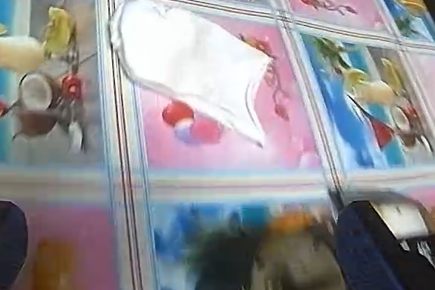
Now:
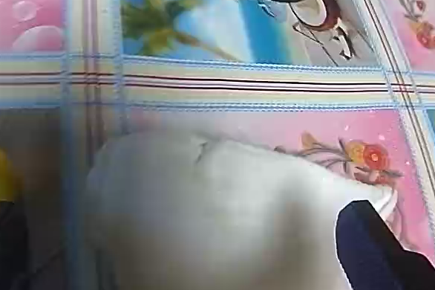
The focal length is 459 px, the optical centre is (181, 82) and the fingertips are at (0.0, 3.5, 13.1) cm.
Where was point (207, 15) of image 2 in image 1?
out of view
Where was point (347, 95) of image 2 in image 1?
[247, 15]
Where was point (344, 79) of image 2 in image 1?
[246, 8]
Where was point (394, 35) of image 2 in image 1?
out of view
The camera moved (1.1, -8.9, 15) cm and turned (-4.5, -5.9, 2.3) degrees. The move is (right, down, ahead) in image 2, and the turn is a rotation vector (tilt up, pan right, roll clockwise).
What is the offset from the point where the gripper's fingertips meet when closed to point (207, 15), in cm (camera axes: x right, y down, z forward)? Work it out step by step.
Same point in image 1: out of view, so can't triangulate
Depth ≈ 19.6 cm
Right of the camera = (x − centre x) × depth ÷ focal length = (207 − 181) × 19.6 ÷ 459 = 1.1 cm
Down from the camera = (y − centre y) × depth ÷ focal length = (15 − 82) × 19.6 ÷ 459 = -2.9 cm
From the fingertips = (right, down, depth) − fingertips = (1.1, -2.9, 19.6) − (0.0, 3.5, 13.1) = (1.1, -6.4, 6.5) cm
Would the fingertips close on that exact spot? no
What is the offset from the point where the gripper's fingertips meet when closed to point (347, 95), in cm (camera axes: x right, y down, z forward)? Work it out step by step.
Same point in image 1: (247, 15)
Lens distortion: small
With the camera's turn undone = (247, 15) rotated by (4.5, 5.9, -2.3) degrees = (294, -28)
Disparity in y = -28 − 95 = -123 px
Pixels from centre = -28 − 82 = -110 px
Depth = (focal length × move down − pixels from centre × move ahead) ÷ disparity = (459 × (-8.9) − (-110) × 15) ÷ (-123) = (-4085.1 − (-1650)) ÷ (-123) = -2435.1 ÷ (-123) = 19.8 cm
Right of the camera ≈ 7.5 cm
Down from the camera ≈ 0.6 cm
From the fingertips = (right, down, depth) − fingertips = (7.5, 0.6, 19.8) − (0.0, 3.5, 13.1) = (7.5, -2.9, 6.7) cm
Would the fingertips close on that exact spot? no
